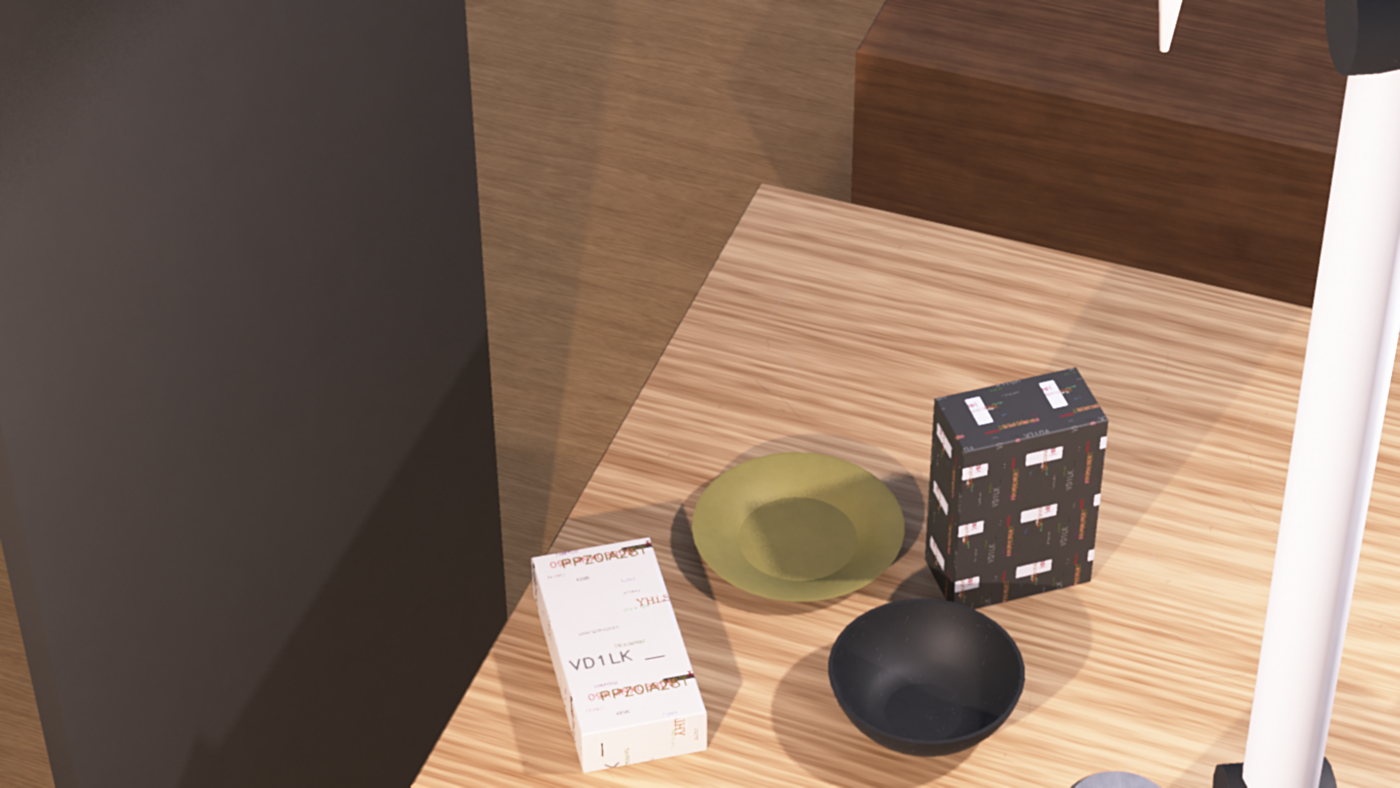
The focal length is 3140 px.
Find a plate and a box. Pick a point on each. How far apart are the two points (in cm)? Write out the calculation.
Plate: at (798, 526), depth ~ 228.9 cm
Box: at (1015, 488), depth ~ 216.1 cm
Gap in the image plane ~ 14.8 cm
Depth gap = 228.9 - 216.1 = 12.8 cm
Distance = sqrt(gap in the image plane**2 + depth gap**2) = sqrt(14.8**2 + 12.8**2) = 19.6 cm
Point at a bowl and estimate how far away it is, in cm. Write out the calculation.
Position in the image: (926, 676)
Opposite edges: (829, 678), (1024, 678)
Size in the image = 1024 - 829 = 195 px
True size ~ 13.2 cm
Depth = focal length * true size / size in the image = 3140 * 13.2 / 195 = 212.6 cm
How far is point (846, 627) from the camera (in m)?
2.155
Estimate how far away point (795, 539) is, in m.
2.280
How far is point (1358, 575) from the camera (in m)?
2.254
